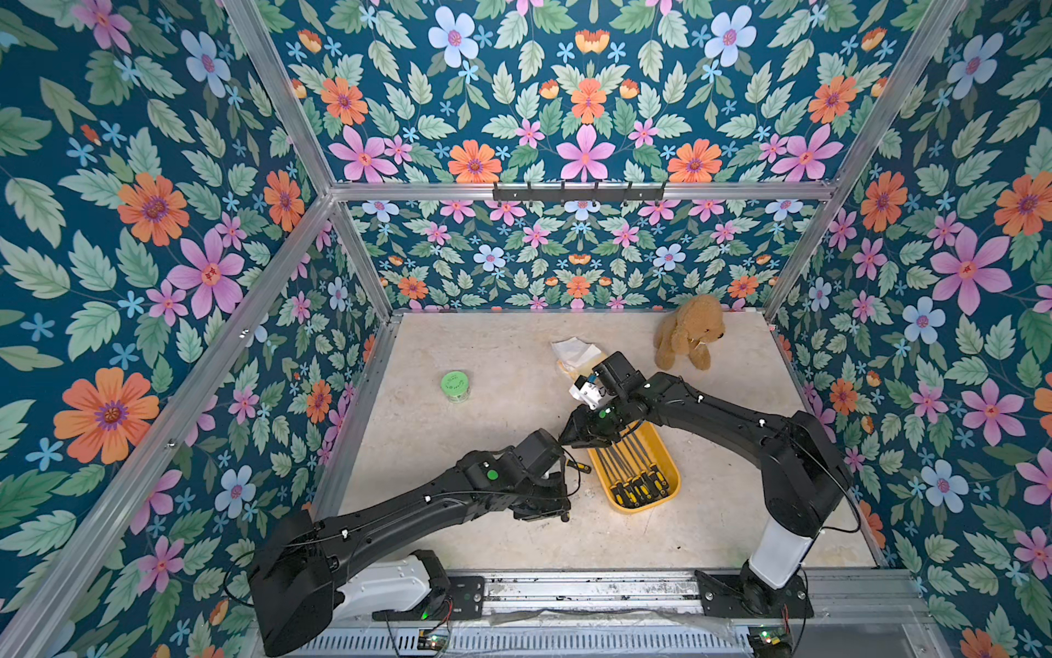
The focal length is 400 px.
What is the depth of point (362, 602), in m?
0.53
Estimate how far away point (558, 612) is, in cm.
73.9
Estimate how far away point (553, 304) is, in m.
1.25
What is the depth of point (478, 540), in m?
0.83
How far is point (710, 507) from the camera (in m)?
0.87
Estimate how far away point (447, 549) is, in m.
0.82
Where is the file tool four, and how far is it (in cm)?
(640, 484), 87.1 cm
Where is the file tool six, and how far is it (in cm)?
(626, 487), 87.7 cm
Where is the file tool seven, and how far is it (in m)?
(617, 486), 0.877 m
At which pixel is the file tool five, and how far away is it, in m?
(631, 485), 0.877 m
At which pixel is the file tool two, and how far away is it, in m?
(651, 480), 0.886 m
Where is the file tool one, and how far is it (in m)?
(658, 478), 0.887 m
